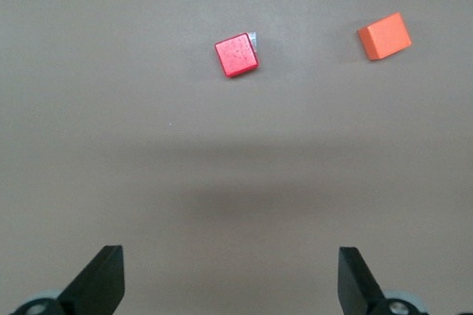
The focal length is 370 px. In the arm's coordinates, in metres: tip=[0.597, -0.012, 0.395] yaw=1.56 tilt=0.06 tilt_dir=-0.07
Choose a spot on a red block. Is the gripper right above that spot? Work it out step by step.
Red block: pixel (236, 54)
Spot straight below the gripper: (249, 120)
Error right in the picture ≈ -0.016 m
Error up in the picture ≈ 0.099 m
Picture right, in the arm's axes = (cos(yaw), sin(yaw)) = (cos(1.56), sin(1.56)) = (0.011, 1.000)
Picture up, in the arm's axes = (-sin(yaw), cos(yaw)) = (-1.000, 0.011)
Move = error right × picture right + error up × picture up = -0.016 × (0.011, 1.000) + 0.099 × (-1.000, 0.011) = (-0.099, -0.015) m
New position = tip + move = (0.597, -0.012) + (-0.099, -0.015) = (0.498, -0.027) m
Length of the move = √((-0.099)² + (-0.015)²) = 0.100 m
Lined up (within 0.02 m)? 0.100 ≥ 0.02, so no
